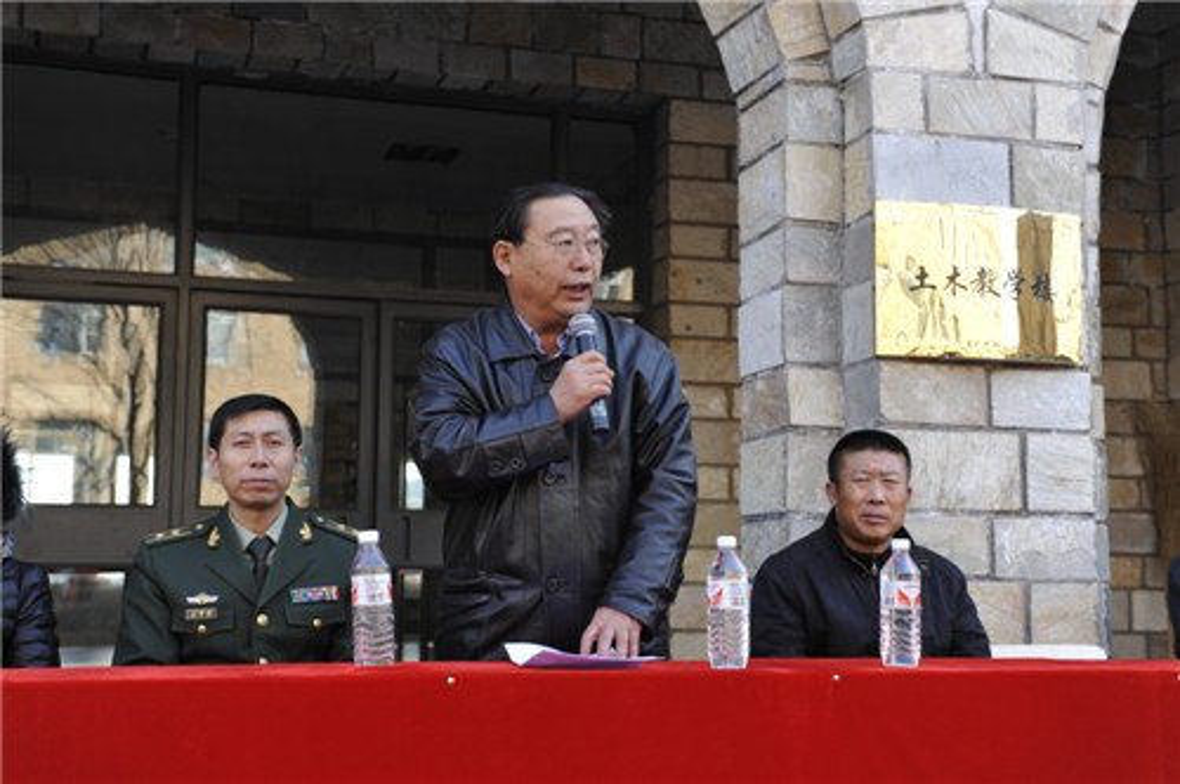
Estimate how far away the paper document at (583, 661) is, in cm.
298.7
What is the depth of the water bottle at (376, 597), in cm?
284.0
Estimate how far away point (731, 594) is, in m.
2.873
